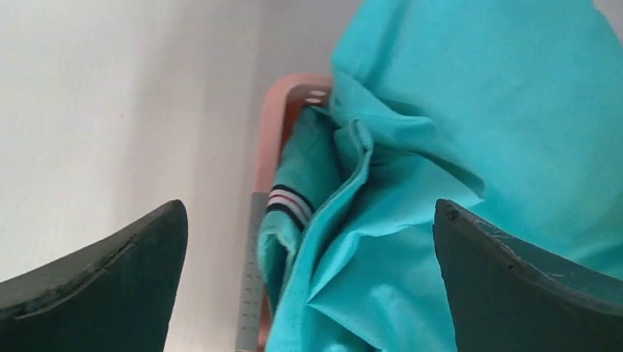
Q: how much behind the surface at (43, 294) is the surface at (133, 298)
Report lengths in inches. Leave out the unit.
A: 1.2
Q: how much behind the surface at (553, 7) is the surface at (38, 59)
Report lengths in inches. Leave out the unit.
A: 2.5
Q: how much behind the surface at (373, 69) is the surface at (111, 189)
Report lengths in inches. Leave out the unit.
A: 2.5
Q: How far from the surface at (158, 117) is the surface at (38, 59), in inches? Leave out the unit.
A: 3.3
